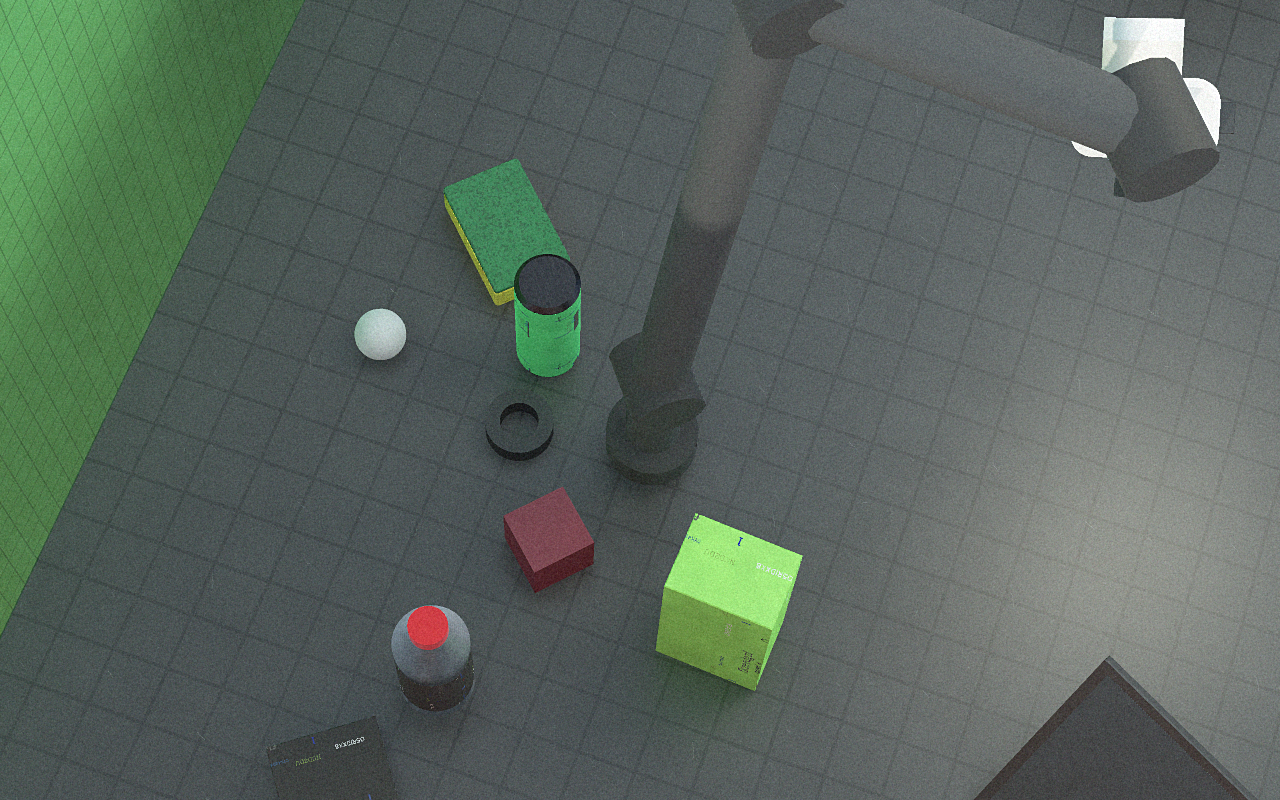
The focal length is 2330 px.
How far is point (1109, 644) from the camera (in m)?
1.88
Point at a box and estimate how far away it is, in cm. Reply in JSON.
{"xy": [725, 601], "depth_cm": 170.3}
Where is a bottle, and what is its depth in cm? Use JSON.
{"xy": [433, 660], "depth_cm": 172.8}
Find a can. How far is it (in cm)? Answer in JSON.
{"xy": [547, 314], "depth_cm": 182.9}
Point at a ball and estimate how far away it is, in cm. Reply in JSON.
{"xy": [380, 334], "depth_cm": 191.5}
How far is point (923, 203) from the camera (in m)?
2.02
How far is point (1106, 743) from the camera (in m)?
1.72
